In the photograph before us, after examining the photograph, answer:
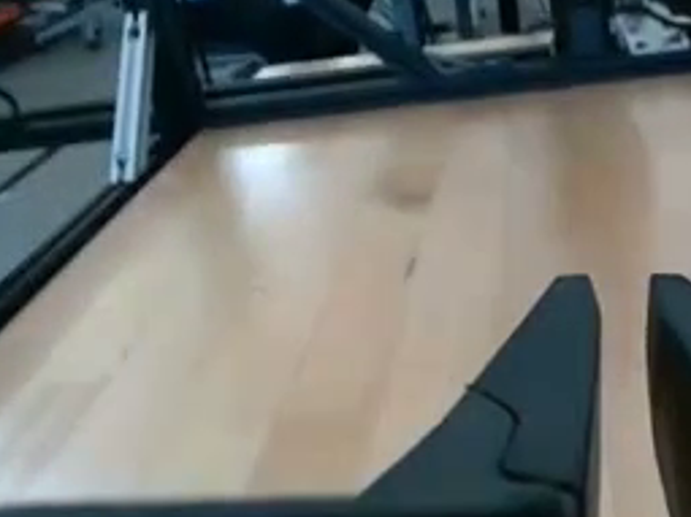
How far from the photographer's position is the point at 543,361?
0.080 metres

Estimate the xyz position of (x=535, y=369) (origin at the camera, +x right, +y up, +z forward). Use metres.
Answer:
(0.017, -0.010, 0.079)

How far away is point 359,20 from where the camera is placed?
0.737 meters

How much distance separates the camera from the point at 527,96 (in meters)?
0.719

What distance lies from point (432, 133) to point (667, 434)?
60.4 centimetres

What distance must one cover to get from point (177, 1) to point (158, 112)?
9.6cm

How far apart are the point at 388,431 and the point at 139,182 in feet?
1.358

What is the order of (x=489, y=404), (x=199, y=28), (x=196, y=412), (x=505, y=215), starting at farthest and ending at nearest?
(x=199, y=28) > (x=505, y=215) > (x=196, y=412) > (x=489, y=404)

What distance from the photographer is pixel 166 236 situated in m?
0.609

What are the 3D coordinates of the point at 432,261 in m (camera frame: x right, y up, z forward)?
(0.049, -0.001, 0.496)

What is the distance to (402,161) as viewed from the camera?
0.642 meters

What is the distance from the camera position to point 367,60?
82.8 cm

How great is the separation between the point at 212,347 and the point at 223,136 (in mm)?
344

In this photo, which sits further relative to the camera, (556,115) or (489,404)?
(556,115)

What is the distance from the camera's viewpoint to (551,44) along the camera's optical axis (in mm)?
749

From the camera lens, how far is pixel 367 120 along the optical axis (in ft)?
2.432

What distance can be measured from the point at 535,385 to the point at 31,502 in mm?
359

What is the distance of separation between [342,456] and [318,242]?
0.660 feet

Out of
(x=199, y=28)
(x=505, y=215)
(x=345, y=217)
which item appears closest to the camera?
(x=505, y=215)

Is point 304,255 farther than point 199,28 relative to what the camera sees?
No

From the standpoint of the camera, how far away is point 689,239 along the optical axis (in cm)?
45.3

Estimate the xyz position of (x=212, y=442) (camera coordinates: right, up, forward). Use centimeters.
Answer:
(-5.3, -7.6, 40.0)
